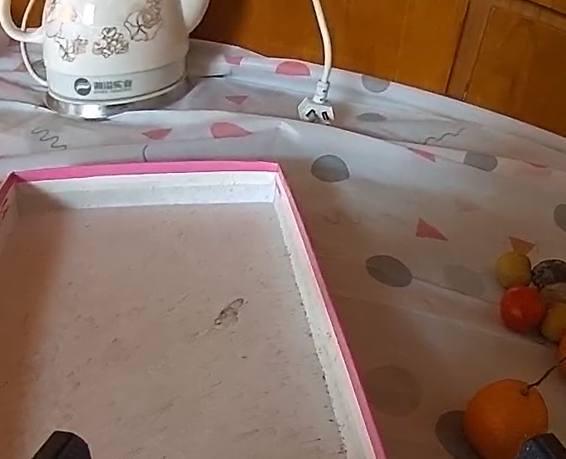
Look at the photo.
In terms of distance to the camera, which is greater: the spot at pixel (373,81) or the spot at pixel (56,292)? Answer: The spot at pixel (373,81).
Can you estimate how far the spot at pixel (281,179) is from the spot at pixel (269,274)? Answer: Roughly 6.9 centimetres.
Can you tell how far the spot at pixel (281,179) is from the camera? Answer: Roughly 32.7 centimetres.
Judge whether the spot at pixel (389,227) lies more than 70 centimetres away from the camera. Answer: No.
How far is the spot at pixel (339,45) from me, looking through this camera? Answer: Roughly 53.5 centimetres.
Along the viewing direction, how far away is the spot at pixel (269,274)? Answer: Roughly 29.0 centimetres.
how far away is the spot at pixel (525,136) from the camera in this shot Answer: Roughly 50.3 centimetres.
